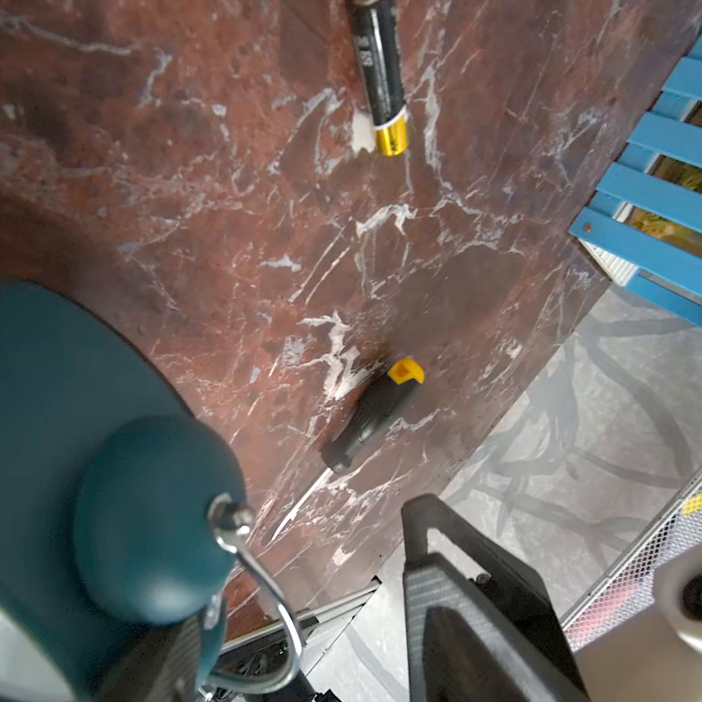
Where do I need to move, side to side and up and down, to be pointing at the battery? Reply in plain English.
Shift 20 mm to the right and 119 mm up.
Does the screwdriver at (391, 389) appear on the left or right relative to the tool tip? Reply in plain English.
Right!
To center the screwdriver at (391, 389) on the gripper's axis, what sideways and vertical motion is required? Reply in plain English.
To line the gripper up with the screwdriver at (391, 389) in its own frame, it should move 53 mm to the right and 41 mm down.
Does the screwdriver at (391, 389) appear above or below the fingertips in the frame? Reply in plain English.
The screwdriver at (391, 389) appears above the fingertips in the frame.
